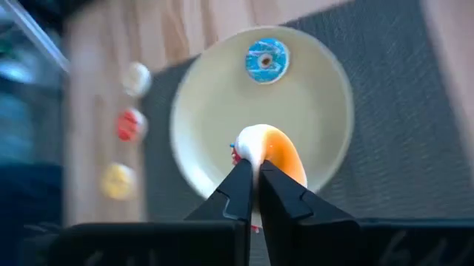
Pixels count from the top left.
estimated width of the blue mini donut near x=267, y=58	0.047 meters
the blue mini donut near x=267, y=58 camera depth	0.261 meters
